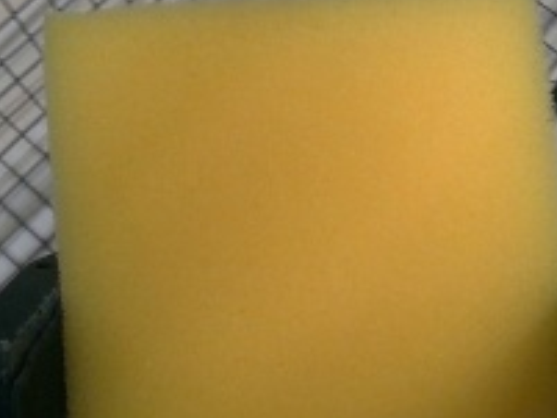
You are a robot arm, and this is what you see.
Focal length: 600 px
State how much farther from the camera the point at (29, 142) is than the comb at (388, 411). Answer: Comb not found.
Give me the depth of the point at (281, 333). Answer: Roughly 7.7 cm.
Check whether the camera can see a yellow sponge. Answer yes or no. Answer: Yes.
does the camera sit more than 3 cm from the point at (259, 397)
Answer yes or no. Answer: Yes.
